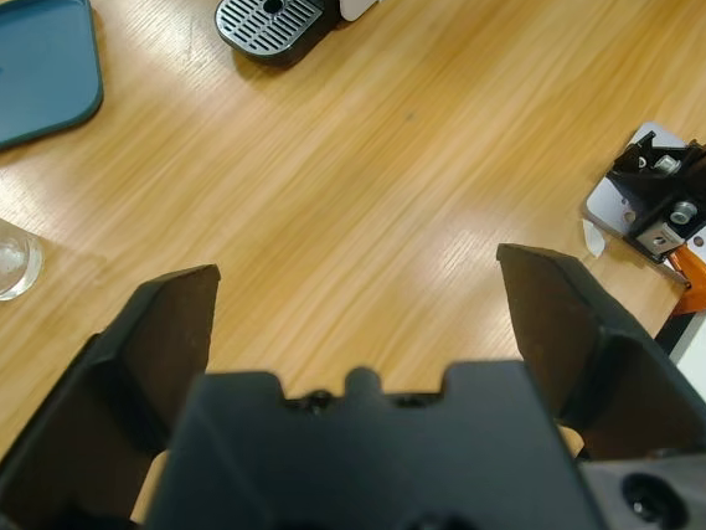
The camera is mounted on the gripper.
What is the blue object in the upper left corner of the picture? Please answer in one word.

Tray

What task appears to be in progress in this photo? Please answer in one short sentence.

The gripper appears to be positioned over a wooden table without holding anything, but the specific task is not clear.

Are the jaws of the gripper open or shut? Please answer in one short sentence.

The jaws of the gripper are open.

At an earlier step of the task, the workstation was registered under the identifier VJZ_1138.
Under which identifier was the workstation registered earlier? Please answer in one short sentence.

The workstation was registered under the identifier VJZ_1138.

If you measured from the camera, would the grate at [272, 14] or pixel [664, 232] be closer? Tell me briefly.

Pixel [664, 232] is closer to the camera.

